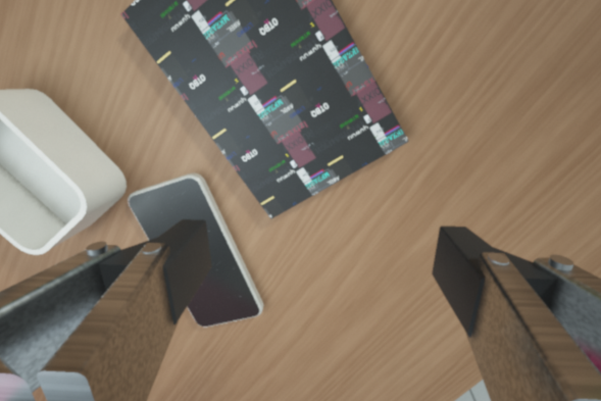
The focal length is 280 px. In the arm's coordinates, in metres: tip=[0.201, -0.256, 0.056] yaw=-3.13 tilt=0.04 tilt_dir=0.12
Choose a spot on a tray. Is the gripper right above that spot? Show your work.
Tray: pixel (33, 185)
Spot straight below the gripper: (327, 161)
Error right in the picture ~ -0.248 m
Error up in the picture ~ -0.031 m
Picture right, in the arm's axes = (cos(yaw), sin(yaw)) = (cos(-3.13), sin(-3.13)) = (-1.000, -0.012)
Picture up, in the arm's axes = (-sin(yaw), cos(yaw)) = (0.012, -1.000)
Move = error right * picture right + error up * picture up = -0.248 * (-1.000, -0.012) + (-0.031) * (0.012, -1.000) = (0.248, 0.034) m
Target = tip + move = (0.201, -0.256) + (0.248, 0.034) = (0.449, -0.222) m
Distance to move = sqrt(0.248**2 + 0.034**2) = 0.250 m
Lined up (within 0.02 m)? 0.250 >= 0.02, so no
